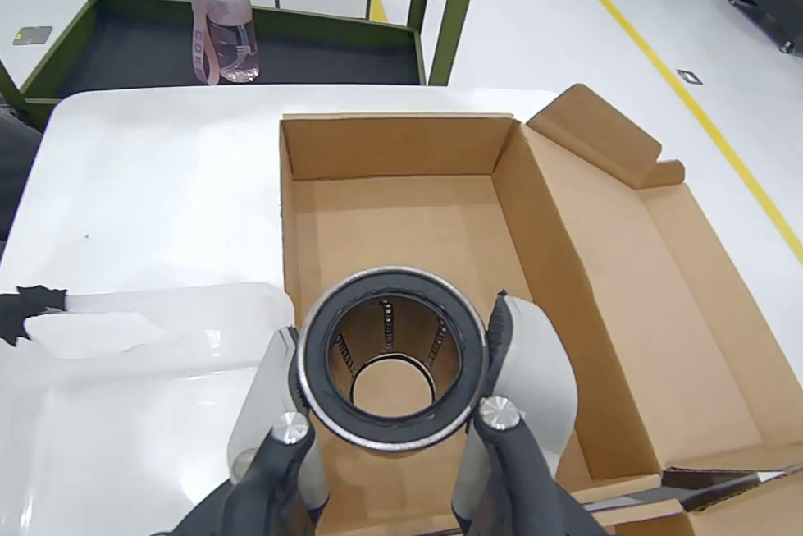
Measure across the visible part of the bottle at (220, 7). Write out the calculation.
True size ≈ 9.2 cm
Endpoints: (193, 9), (251, 6)
Size in pixels = √((251 - 193)² + (9 - 6)²) = 58 px
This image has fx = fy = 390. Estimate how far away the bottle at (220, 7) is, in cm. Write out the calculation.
Distance from the camera = focal length × true size / size in pixels = 390 × 9.2 / 58 = 61.9 cm
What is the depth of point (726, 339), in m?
0.380
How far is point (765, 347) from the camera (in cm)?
37.3
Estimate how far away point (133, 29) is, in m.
0.735
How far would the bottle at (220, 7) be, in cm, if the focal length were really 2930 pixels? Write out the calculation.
Distance from the camera = focal length × true size / size in pixels = 2930 × 9.2 / 58 = 464.8 cm
